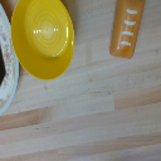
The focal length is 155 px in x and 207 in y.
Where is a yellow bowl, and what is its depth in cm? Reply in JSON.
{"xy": [43, 38], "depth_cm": 30.9}
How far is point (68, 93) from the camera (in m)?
0.356
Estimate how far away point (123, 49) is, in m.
0.301
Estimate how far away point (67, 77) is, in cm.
34.2
